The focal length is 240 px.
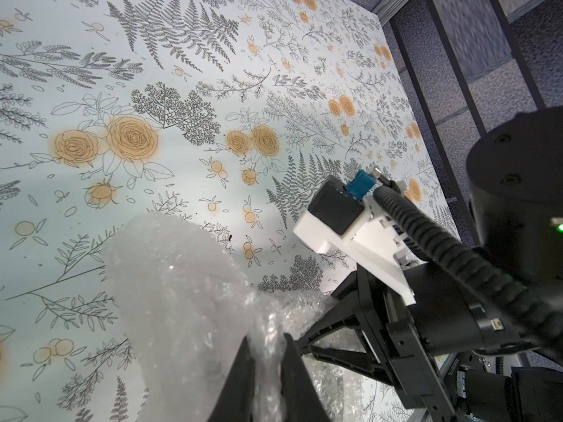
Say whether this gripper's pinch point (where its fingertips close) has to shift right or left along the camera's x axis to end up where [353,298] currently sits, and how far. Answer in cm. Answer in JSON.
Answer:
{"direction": "right", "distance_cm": 5.9}

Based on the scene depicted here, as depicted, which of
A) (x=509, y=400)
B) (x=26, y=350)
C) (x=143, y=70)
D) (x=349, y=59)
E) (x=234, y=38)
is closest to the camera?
(x=26, y=350)

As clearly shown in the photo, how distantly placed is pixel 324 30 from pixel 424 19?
352 millimetres

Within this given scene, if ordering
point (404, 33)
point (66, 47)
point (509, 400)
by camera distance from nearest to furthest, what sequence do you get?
point (66, 47)
point (509, 400)
point (404, 33)

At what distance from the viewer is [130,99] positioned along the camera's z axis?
0.205 m

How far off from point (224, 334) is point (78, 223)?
0.445 feet

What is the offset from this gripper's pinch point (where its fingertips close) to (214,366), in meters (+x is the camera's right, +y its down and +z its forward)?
(-0.026, 0.022, 0.020)

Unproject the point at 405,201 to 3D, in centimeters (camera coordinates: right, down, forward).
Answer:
(5.8, -0.4, 11.7)

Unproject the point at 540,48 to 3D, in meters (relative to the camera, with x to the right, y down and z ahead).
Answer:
(0.501, -0.297, 0.499)

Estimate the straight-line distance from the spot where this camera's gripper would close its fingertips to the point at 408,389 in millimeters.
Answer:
112

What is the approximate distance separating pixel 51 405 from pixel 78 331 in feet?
0.124

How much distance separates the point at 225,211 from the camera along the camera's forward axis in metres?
0.236

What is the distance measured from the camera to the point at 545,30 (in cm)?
48.9

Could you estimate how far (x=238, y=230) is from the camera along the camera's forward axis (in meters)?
0.240

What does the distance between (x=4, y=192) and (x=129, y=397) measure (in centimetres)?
15.3

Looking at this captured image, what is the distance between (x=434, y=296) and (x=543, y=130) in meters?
0.102

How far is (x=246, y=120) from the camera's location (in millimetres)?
282

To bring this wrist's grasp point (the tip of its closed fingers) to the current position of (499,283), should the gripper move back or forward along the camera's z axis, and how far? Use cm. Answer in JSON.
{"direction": "back", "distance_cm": 1.8}

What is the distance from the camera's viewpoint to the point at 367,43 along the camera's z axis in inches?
21.98

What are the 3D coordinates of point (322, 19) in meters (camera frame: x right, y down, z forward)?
(0.076, -0.343, 0.458)

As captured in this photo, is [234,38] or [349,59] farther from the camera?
[349,59]

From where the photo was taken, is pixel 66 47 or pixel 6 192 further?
pixel 66 47

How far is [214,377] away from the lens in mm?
114

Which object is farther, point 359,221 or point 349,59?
point 349,59

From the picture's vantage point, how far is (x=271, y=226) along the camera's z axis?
0.267 meters

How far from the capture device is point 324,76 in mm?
412

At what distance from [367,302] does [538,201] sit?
0.099 metres
